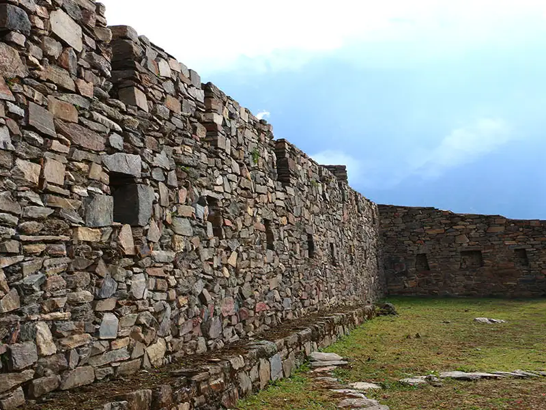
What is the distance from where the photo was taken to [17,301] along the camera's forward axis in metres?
4.33

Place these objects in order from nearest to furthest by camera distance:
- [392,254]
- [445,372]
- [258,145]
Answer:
[445,372]
[258,145]
[392,254]

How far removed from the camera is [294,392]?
265 inches

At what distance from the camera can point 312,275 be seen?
11533 mm

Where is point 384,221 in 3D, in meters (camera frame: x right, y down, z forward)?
(4.09, 0.59, 22.40)

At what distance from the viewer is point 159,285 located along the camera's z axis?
6076 mm

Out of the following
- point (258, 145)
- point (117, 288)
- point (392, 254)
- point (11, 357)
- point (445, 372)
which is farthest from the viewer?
point (392, 254)

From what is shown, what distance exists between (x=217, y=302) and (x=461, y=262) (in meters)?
15.8

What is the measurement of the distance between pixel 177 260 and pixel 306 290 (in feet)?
16.2

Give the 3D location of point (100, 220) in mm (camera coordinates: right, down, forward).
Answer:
(-1408, 126, 5237)

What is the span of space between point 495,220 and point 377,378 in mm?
15312

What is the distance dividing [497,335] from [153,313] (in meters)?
7.68

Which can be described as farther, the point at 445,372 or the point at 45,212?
the point at 445,372

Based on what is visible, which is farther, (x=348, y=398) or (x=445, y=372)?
(x=445, y=372)

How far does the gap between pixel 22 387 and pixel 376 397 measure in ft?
11.7

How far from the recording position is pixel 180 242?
6526mm

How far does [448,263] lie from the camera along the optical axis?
21.3 m

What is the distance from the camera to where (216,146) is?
24.6ft

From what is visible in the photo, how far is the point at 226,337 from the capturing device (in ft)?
24.1

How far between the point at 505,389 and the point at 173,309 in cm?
370

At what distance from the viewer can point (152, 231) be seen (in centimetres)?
600

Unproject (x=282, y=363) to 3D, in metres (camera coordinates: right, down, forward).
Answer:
(0.13, 1.89, 7.44)
